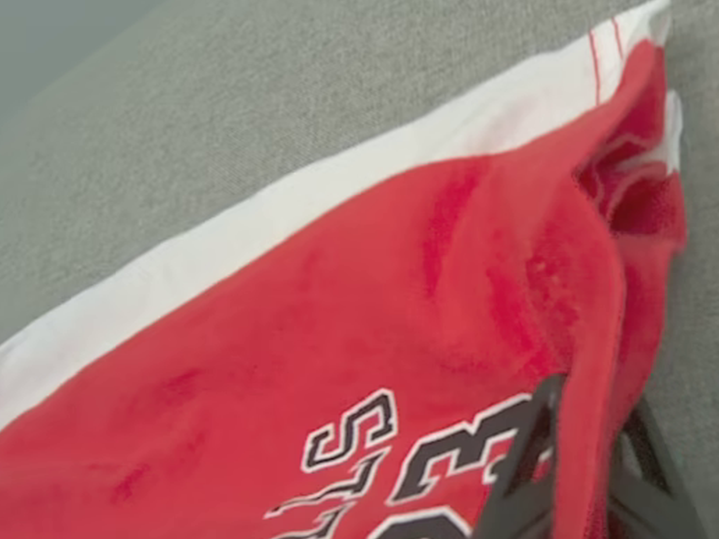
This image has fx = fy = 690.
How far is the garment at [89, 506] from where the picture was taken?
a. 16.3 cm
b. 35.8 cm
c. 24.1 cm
a
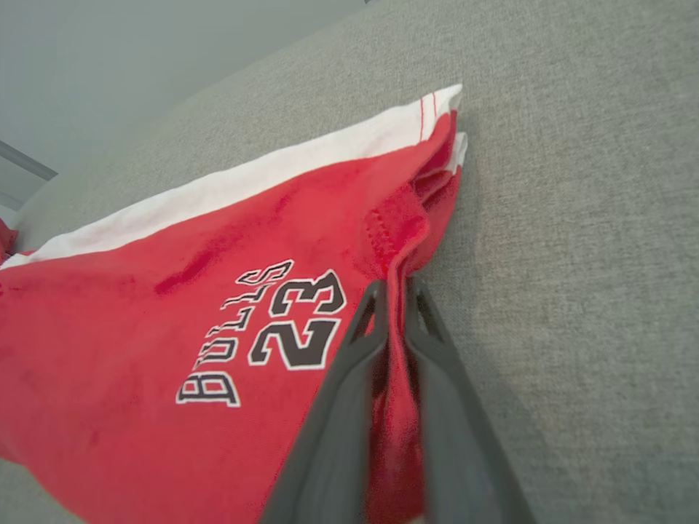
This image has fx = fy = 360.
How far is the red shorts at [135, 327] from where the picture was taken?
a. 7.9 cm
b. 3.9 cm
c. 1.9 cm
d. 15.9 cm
d
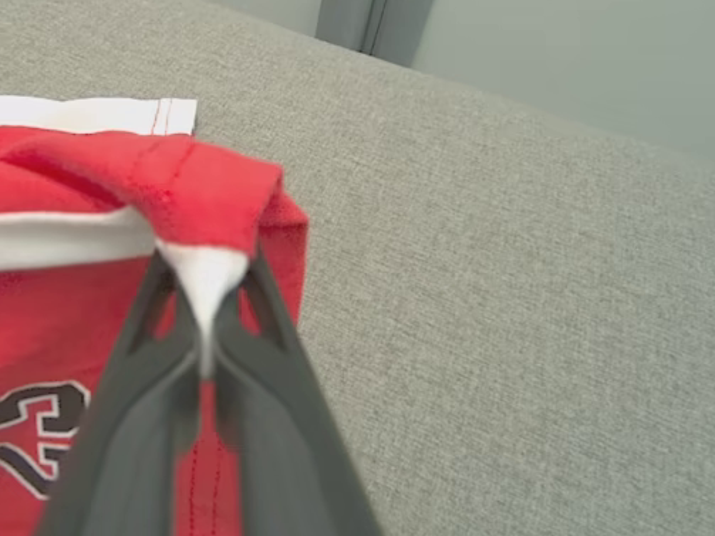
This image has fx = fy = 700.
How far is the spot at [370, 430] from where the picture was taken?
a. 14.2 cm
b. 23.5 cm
b
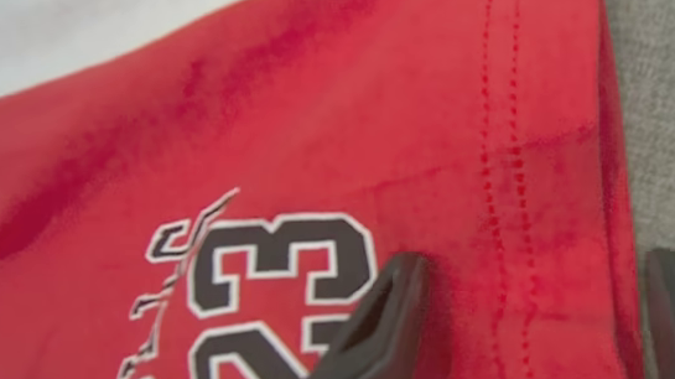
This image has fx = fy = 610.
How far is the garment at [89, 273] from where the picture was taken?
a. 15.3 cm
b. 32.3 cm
a
